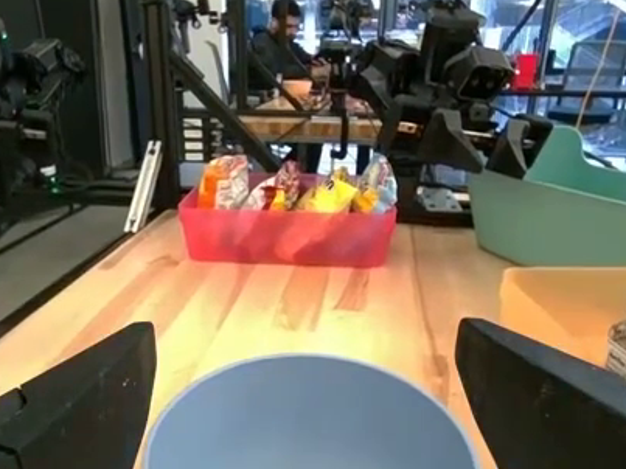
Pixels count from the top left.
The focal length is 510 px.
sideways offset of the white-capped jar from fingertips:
right by 19.6 cm
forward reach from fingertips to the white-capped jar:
16.4 cm
